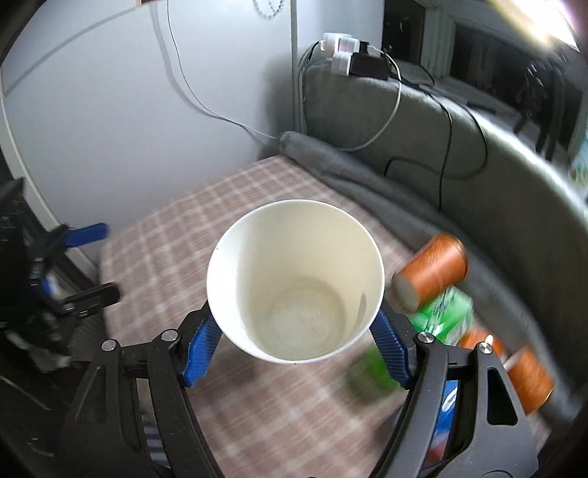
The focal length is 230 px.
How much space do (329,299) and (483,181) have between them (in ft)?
0.833

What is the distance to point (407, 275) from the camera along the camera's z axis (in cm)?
23.0

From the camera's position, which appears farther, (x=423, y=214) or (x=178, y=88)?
(x=178, y=88)

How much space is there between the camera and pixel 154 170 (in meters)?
0.394

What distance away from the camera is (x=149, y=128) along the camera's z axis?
0.334 meters

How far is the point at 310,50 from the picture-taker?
38.7cm

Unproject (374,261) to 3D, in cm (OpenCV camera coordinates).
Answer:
(3.4, 1.2, 9.2)

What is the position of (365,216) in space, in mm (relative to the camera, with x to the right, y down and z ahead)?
(114, -25, 355)

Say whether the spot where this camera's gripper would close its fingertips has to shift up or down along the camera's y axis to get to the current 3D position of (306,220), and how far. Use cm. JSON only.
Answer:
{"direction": "up", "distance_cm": 4.3}

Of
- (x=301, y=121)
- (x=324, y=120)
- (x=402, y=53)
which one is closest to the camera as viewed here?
(x=324, y=120)

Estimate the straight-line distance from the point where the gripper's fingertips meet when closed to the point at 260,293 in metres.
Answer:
0.022

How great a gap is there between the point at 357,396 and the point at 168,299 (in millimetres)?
257

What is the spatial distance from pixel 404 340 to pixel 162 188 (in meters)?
0.509

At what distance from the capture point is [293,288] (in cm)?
14.2

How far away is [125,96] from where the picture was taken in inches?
10.36

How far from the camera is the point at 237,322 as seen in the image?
0.334 feet

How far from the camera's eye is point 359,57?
281 millimetres

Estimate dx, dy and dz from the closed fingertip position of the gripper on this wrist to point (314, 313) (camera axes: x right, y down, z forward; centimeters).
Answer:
(1.1, 1.5, 0.8)

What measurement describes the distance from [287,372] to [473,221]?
307 millimetres

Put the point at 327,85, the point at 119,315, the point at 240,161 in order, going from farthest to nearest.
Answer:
the point at 240,161 > the point at 327,85 > the point at 119,315

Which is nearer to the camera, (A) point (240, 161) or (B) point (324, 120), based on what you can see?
(B) point (324, 120)

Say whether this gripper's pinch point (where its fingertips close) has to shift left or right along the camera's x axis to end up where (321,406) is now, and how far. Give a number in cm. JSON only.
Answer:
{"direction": "right", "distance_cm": 2.5}

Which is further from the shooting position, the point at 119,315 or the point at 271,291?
the point at 119,315

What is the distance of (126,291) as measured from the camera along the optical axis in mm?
261

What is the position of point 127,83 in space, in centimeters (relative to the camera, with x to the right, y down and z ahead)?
(-29.6, -26.3, 25.0)

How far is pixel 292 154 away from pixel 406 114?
0.824 ft

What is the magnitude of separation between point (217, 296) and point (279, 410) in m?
0.176
